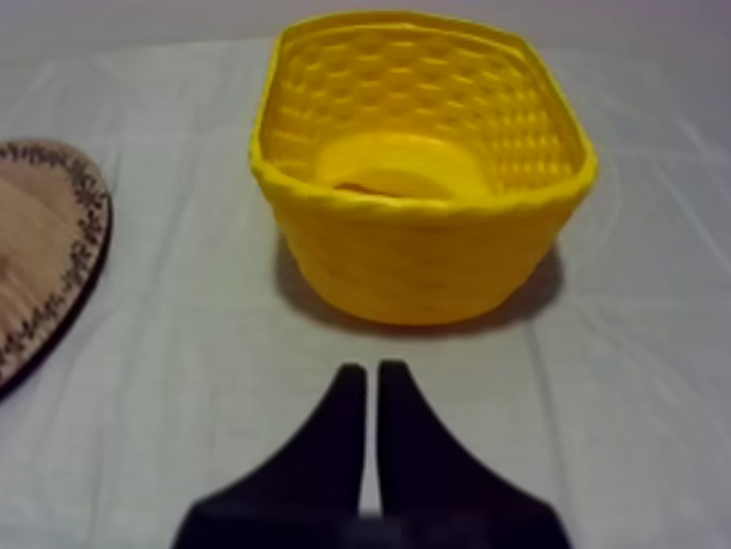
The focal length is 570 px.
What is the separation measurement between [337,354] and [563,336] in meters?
0.135

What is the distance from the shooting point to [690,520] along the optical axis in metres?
0.241

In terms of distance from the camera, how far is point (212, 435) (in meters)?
0.276

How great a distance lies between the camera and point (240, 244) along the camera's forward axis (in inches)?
14.60

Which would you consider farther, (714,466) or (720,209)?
(720,209)

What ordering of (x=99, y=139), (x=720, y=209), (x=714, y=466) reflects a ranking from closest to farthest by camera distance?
1. (x=714, y=466)
2. (x=720, y=209)
3. (x=99, y=139)

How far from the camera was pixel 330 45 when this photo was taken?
38.7cm

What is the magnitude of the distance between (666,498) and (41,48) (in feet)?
2.488

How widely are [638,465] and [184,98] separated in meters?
0.478

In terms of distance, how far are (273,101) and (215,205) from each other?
0.101m

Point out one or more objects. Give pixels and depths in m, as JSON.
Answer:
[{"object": "yellow basket", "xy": [420, 270], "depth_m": 0.274}]

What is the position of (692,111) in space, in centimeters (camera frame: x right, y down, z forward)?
(35.0, -17.7, 52.0)

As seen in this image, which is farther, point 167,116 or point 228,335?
point 167,116

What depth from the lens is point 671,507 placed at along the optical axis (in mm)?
248

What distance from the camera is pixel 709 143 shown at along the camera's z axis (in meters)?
0.481

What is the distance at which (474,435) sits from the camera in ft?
0.922

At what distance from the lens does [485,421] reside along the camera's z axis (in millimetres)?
287

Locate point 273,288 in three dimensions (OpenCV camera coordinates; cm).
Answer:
(-5.6, 0.8, 34.6)
